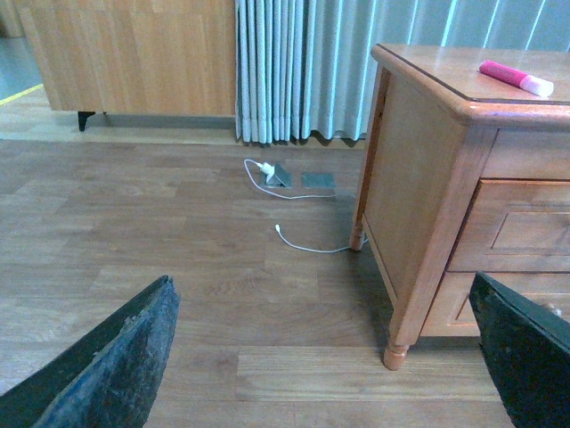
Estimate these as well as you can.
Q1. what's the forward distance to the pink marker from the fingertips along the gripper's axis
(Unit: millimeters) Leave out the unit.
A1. 329

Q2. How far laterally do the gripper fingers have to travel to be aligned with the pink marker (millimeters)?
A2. 271 right

